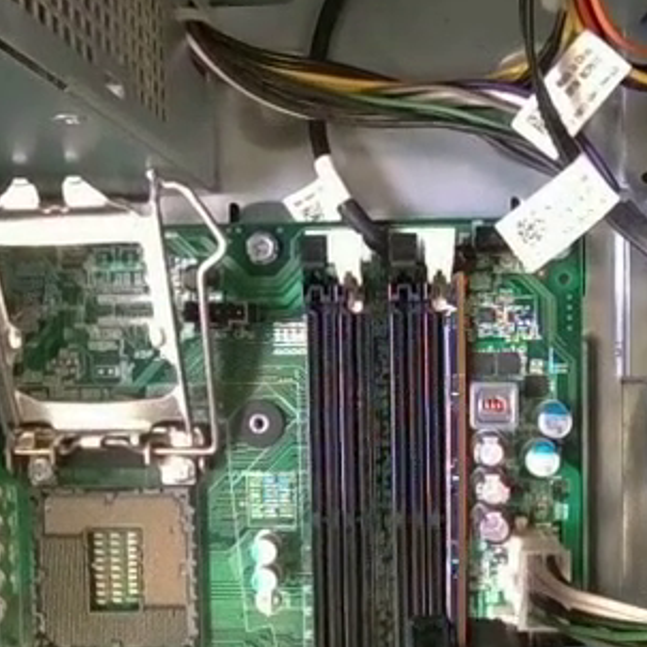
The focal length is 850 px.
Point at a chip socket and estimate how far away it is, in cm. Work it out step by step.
Location: (116, 554)
Edge pixels: (37, 571), (193, 571)
Size in pixels = 193 − 37 = 156 px
Real size ≈ 4.0 cm
Depth = focal length × real size / size in pixels = 850 × 4.0 / 156 = 21.8 cm
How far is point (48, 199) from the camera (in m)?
0.19
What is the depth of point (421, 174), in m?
0.22
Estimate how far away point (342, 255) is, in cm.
19.4
